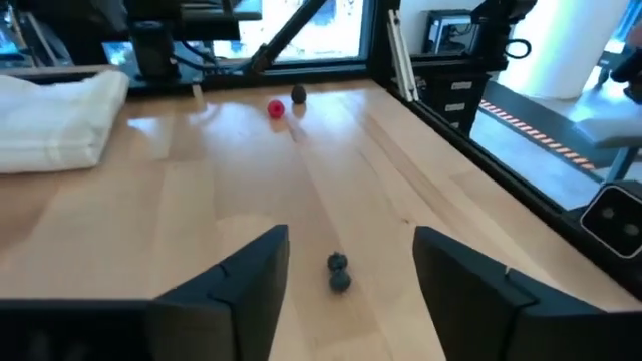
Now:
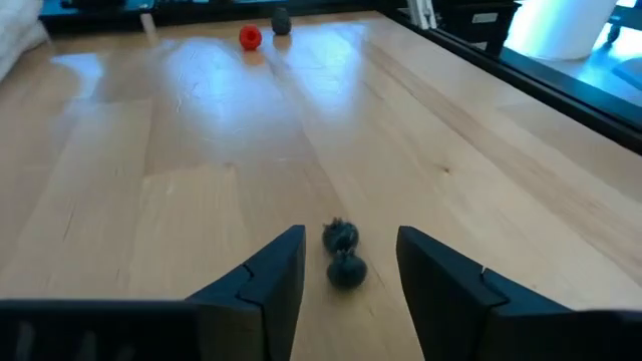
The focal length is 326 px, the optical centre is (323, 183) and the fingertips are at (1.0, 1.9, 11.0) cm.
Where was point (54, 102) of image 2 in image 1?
[142, 161]
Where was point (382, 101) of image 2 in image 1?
[369, 166]
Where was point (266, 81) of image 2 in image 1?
[288, 146]
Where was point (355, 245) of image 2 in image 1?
[345, 267]
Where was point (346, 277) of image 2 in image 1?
[339, 285]
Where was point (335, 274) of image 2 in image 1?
[333, 283]
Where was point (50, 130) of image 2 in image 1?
[146, 184]
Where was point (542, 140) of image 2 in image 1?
[478, 205]
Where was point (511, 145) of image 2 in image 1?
[453, 206]
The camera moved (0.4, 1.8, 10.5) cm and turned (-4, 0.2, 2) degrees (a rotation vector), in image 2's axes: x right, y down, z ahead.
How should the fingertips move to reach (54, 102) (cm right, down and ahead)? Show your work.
Same point in image 1: (142, 161)
Lens distortion: small
Corrected for the turn = (142, 161) rotated by (4, -0.2, -2) degrees = (138, 144)
Shift in x = 138 − 54 = 84 px
Pixels from centre = 138 − 323 = -185 px
Depth = (focal length × move right − pixels from centre × move ahead) / shift = (326 × 0.4 − (-185) × 10.5) / 84 = (130.4 − (-1942.5)) / 84 = 2072.9 / 84 = 24.7 cm
Right of the camera ≈ -20.7 cm
Down from the camera ≈ -6.2 cm
From the fingertips = (right, down, depth) − fingertips = (-20.7, -6.2, 24.7) − (1.0, 1.9, 11.0) = (-21.7, -8.1, 13.7) cm
Is that point where the fingertips would close? no
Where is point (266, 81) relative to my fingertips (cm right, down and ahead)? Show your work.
Same point in image 1: (288, 146)
Lens distortion: small
Corrected for the turn = (288, 146) rotated by (4, -0.2, -2) degrees = (285, 124)
Shift in y = 124 − 81 = 43 px
Pixels from centre = 124 − 183 = -59 px
Depth = (focal length × move down − pixels from centre × move ahead) / shift = (326 × 1.8 − (-59) × 10.5) / 43 = (586.8 − (-619.5)) / 43 = 1206.3 / 43 = 28.1 cm
Right of the camera = (x − centre x) × depth / focal length = (266 − 323) × 28.1 / 326 = -4.9 cm
Down from the camera = (y − centre y) × depth / focal length = (81 − 183) × 28.1 / 326 = -8.8 cm
From the fingertips = (right, down, depth) − fingertips = (-4.9, -8.8, 28.1) − (1.0, 1.9, 11.0) = (-5.9, -10.7, 17.1) cm
Is that point where the fingertips would close? no
